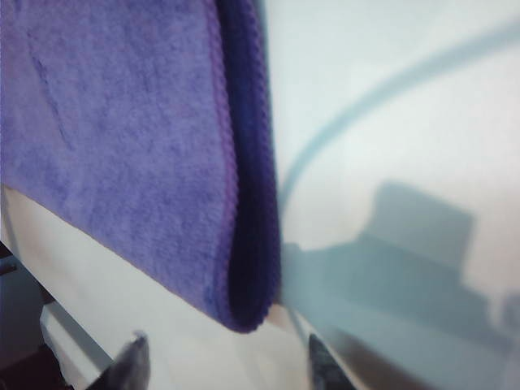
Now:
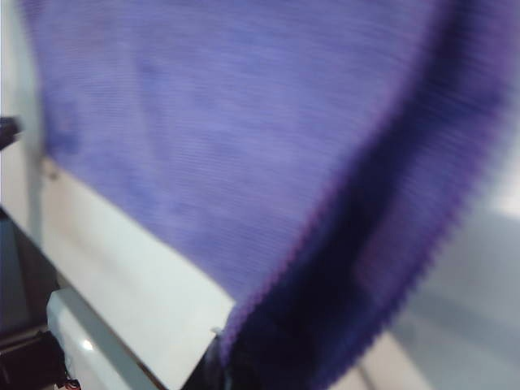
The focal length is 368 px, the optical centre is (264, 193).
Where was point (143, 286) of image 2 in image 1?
[87, 282]
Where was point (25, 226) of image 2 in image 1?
[8, 248]
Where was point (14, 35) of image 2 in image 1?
out of view
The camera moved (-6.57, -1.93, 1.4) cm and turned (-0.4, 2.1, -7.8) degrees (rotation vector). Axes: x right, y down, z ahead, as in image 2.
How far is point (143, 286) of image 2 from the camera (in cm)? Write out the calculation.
In image 1: (87, 282)
Lens distortion: small
Corrected for the turn = (87, 282) rotated by (0.4, -2.1, 7.8) degrees = (60, 255)
Parallax in x = 60 - 143 = -83 px
Pixels from centre = 60 - 264 = -204 px
Depth = (focal length × move right - pixels from centre × move ahead) / parallax = (368 × (-6.57) - (-204) × 1.4) / (-83) = (-2417.76 - (-285.6)) / (-83) = -2132.16 / (-83) = 25.7 cm
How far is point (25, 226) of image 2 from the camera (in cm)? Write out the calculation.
In image 1: (8, 248)
Lens distortion: small
Corrected for the turn = (8, 248) rotated by (0.4, -2.1, 7.8) degrees = (-17, 210)
Parallax in x = -17 - 25 = -42 px
Pixels from centre = -17 - 264 = -281 px
Depth = (focal length × move right - pixels from centre × move ahead) / parallax = (368 × (-6.57) - (-281) × 1.4) / (-42) = (-2417.76 - (-393.4)) / (-42) = -2024.36 / (-42) = 48.2 cm
